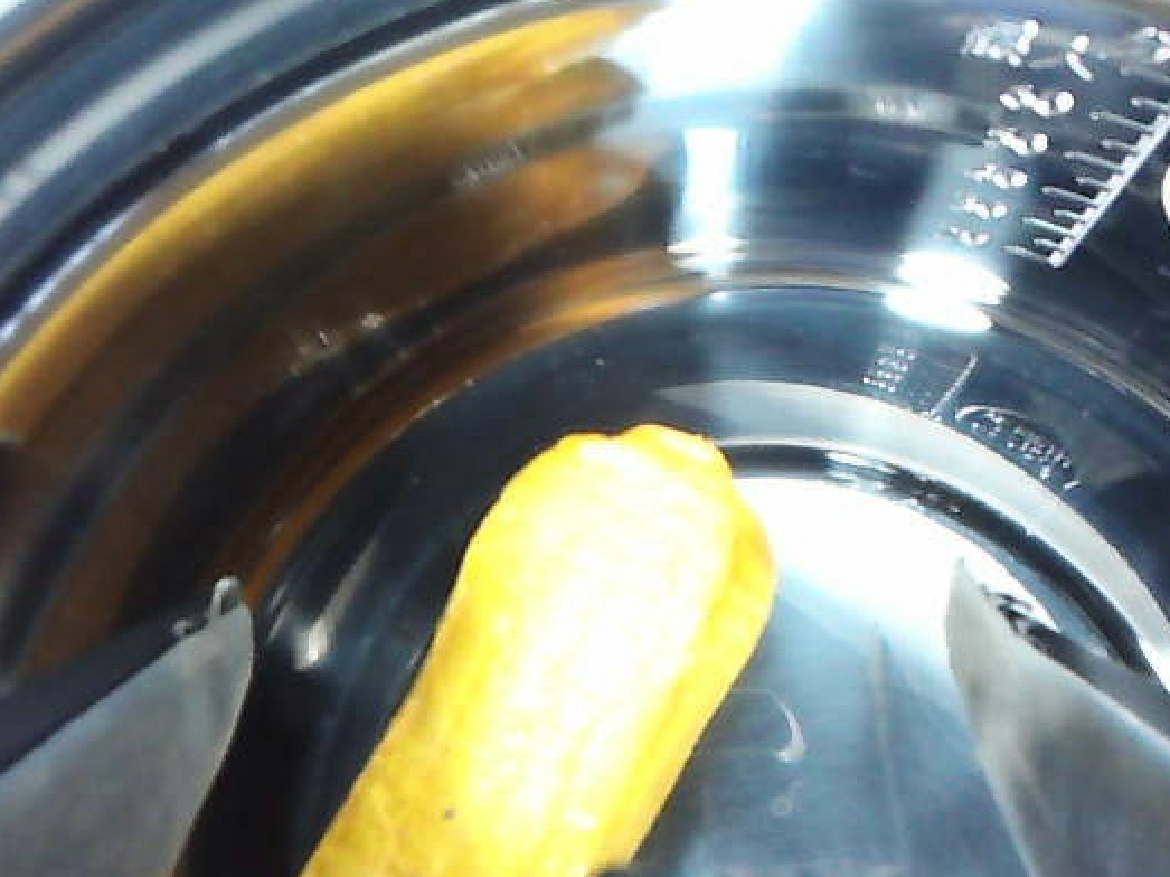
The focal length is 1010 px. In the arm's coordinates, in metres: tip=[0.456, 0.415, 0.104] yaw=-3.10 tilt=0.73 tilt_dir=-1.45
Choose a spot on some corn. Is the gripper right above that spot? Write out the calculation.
Corn: at (558, 710)
Where the gripper would land: (605, 609)
Offset right in the picture ≈ -0.006 m
Offset up in the picture ≈ -0.014 m
Picture right, in the arm's axes = (cos(yaw), sin(yaw)) = (cos(-3.10), sin(-3.10)) = (-0.999, -0.042)
Picture up, in the arm's axes = (-sin(yaw), cos(yaw)) = (0.042, -0.999)
Move = offset right × picture right + offset up × picture up = -0.006 × (-0.999, -0.042) + (-0.014) × (0.042, -0.999) = (0.005, 0.014) m
New position = tip + move = (0.456, 0.415) + (0.005, 0.014) = (0.461, 0.429) m
Distance to move = √(0.005² + 0.014²) = 0.015 m
Lined up (within 0.02 m)? 0.015 < 0.02, so yes
